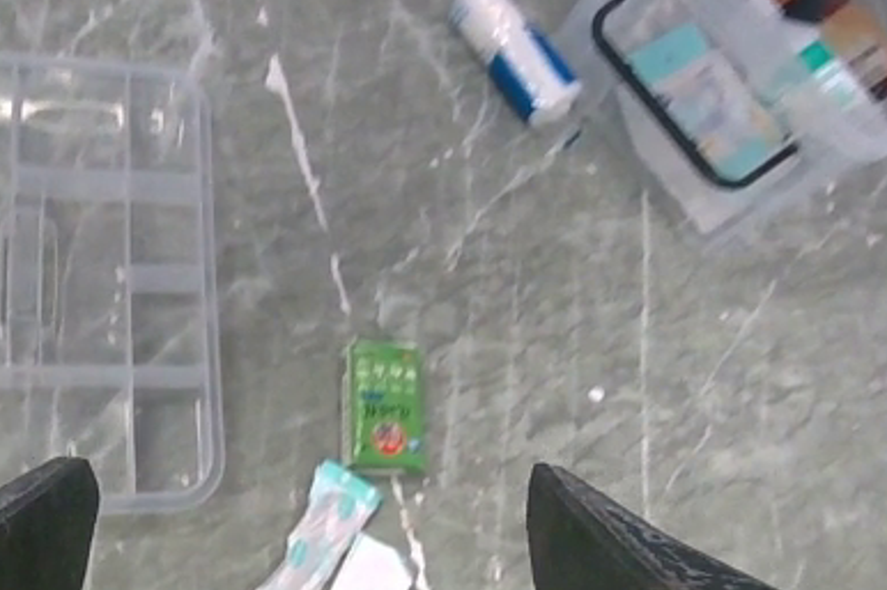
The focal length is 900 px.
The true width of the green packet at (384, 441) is 3.6 centimeters.
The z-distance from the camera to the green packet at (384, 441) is 39.3 centimeters.
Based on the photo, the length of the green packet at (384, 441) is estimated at 5.9 centimeters.
